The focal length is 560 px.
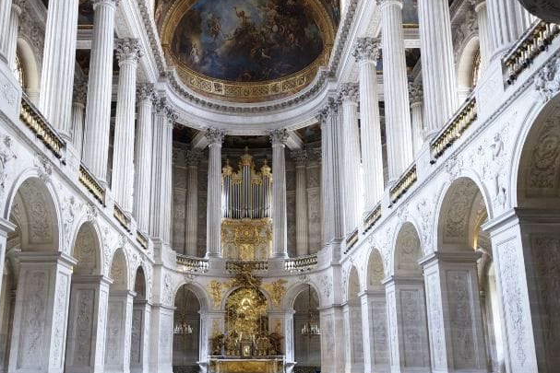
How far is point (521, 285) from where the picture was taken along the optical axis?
28.8ft

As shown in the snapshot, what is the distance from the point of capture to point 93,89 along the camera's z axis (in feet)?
53.5

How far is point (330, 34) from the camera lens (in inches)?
1085

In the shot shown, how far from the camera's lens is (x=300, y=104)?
29009mm

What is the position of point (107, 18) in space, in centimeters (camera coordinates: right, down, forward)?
(-523, -507, 1695)

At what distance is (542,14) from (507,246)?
165 inches

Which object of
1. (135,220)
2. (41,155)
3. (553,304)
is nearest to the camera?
(553,304)

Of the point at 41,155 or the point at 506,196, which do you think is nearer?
the point at 506,196

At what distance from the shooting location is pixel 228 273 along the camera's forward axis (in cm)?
2693

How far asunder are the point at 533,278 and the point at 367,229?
33.8 ft

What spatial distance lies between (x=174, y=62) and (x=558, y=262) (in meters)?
22.8

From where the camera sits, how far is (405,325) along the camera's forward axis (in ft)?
48.4

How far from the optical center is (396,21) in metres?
17.6

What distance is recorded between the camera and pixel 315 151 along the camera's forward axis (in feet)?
108

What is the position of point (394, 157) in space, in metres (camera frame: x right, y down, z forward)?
(3.22, -0.79, 16.31)

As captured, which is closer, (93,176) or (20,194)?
(20,194)

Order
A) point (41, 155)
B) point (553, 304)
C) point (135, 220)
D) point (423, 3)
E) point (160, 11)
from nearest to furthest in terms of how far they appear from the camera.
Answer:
point (553, 304) < point (41, 155) < point (423, 3) < point (135, 220) < point (160, 11)

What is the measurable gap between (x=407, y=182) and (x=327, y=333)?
36.1 feet

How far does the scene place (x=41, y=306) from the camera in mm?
11404

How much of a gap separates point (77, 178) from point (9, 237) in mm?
5671

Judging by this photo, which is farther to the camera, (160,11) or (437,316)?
(160,11)

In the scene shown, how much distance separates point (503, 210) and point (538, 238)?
68 centimetres

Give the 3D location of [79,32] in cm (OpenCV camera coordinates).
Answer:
(-774, -593, 2152)
